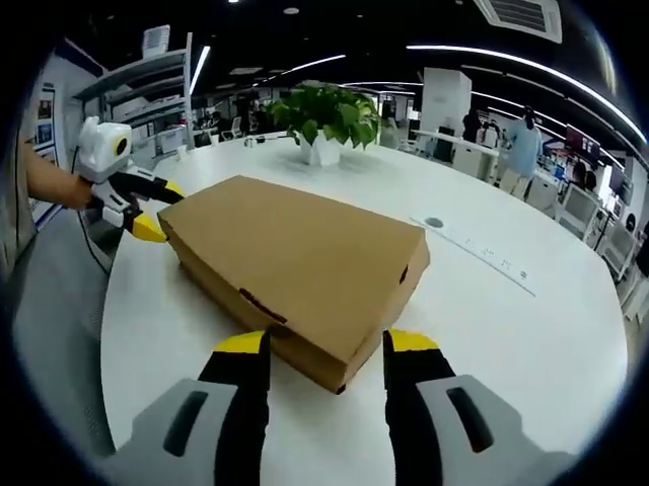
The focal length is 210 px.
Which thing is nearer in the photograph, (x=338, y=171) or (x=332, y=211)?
(x=332, y=211)

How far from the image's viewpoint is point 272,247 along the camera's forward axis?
0.511 ft

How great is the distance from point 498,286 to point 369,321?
10.79 inches

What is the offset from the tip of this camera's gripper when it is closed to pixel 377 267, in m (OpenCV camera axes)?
(0.023, -0.036, 0.010)

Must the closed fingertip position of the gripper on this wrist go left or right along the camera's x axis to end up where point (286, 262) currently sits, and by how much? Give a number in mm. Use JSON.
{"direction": "left", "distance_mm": 38}

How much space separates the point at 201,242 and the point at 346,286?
13.0 centimetres

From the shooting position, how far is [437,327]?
0.650ft

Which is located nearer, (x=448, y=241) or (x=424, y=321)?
(x=424, y=321)

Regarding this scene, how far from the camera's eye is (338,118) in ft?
1.814

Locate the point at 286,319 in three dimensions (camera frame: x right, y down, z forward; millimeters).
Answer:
(-21, 43, 107)

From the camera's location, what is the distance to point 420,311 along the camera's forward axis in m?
0.218

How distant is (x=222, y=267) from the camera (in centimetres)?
14.2

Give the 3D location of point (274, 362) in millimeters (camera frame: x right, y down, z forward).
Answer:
(-47, 114, 169)

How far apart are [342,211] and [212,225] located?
4.95 inches

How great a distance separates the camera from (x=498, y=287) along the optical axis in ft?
0.778

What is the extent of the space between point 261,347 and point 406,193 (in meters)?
0.507

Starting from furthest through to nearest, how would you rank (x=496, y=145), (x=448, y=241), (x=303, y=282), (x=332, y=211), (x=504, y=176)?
1. (x=496, y=145)
2. (x=504, y=176)
3. (x=448, y=241)
4. (x=332, y=211)
5. (x=303, y=282)

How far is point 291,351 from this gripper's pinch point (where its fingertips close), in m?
0.040

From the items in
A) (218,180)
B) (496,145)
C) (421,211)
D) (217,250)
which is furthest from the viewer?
(496,145)

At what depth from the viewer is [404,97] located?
4.912 m

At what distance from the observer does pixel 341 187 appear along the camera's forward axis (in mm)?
521

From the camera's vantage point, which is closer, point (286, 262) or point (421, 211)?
point (286, 262)

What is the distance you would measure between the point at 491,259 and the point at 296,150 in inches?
34.86

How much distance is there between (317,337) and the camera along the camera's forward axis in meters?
0.098

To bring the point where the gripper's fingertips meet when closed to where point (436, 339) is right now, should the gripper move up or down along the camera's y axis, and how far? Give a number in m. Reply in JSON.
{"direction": "down", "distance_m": 0.051}

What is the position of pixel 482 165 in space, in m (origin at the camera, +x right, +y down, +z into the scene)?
(2.152, -1.014, 2.234)

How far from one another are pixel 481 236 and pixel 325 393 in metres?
0.398
